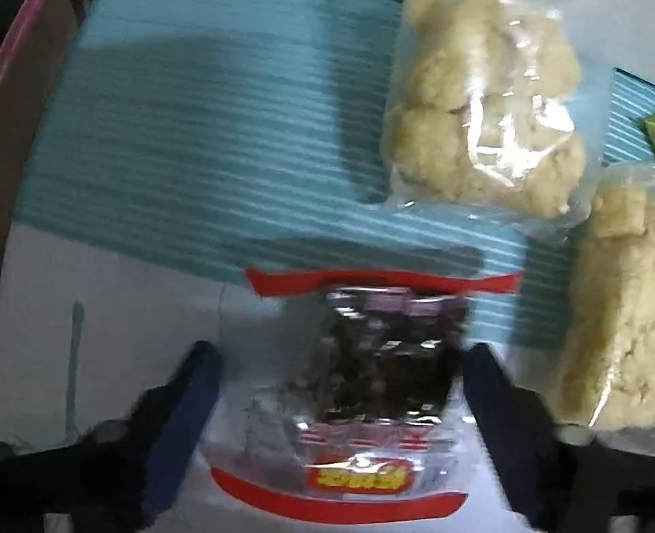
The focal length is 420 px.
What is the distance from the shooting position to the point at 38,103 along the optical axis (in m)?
0.645

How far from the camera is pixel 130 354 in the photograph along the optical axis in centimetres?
11.3

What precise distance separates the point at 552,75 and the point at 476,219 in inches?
1.95

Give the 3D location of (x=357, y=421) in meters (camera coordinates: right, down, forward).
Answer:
(0.007, 0.039, 0.100)

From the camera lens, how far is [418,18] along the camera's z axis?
9.0 centimetres

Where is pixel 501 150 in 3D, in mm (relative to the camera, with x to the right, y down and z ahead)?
(42, -27, 92)

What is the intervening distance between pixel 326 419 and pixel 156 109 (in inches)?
4.11

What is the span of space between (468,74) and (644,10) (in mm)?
83

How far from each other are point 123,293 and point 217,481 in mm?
62

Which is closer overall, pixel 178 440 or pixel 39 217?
pixel 178 440

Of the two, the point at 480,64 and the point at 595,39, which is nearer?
the point at 480,64

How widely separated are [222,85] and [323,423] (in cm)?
10.3

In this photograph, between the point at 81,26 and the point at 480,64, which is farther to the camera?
the point at 81,26

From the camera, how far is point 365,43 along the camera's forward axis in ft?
0.409

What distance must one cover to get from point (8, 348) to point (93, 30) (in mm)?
116

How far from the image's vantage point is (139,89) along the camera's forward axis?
0.119 meters

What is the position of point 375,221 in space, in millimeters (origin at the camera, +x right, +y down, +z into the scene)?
(14, -13, 120)

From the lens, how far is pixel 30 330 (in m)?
0.111

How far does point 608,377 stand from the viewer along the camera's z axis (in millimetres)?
94

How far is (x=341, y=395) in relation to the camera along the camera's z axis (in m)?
0.100

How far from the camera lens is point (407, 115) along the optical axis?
95mm
